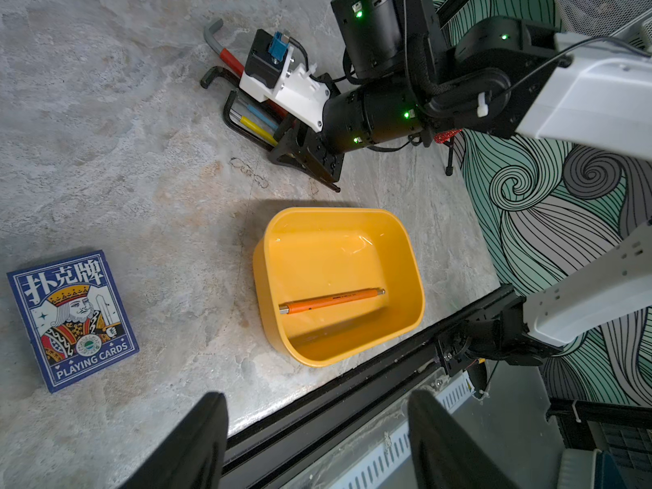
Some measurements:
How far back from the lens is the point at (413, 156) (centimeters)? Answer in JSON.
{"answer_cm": 63.0}
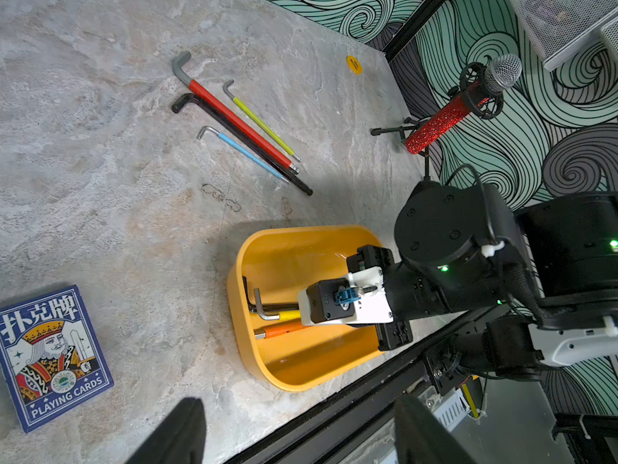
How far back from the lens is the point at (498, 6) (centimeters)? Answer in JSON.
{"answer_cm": 71.0}
